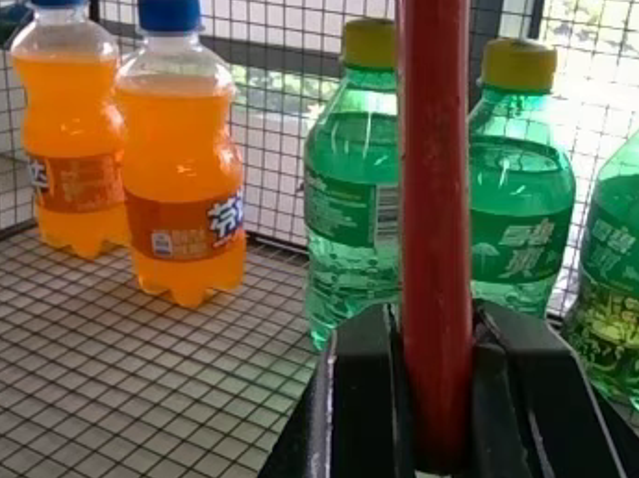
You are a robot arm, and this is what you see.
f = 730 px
How far back from the lens is the spot at pixel (375, 475)? Reply in plain English.
Roughly 2.4 inches.
From where this photo was taken, how far away is the spot at pixel (47, 456)? Reply in plain English.
Somewhere near 11.5 inches.
Give me the depth of the spot at pixel (347, 34). Reply in plain English.
12.4 inches or so.
Distance between the spot at pixel (347, 425) and the spot at pixel (601, 351) please
Reply in plain English.
Around 11.4 inches, point to point.
Guess how far the spot at pixel (347, 425) is from the lens. Reply in plain English.
About 2.6 inches from the camera.
what is distance between the spot at pixel (149, 89) and the spot at pixel (47, 456)
Reply in plain English.
Around 6.9 inches, point to point.
Please tell me the depth of the spot at pixel (512, 464) as seen from the camera. Reply in plain English.
The depth is 2.5 inches.
How far does the spot at pixel (149, 89) lie from the point of view of this shot? Reply in plain English.
It's roughly 14.1 inches from the lens.
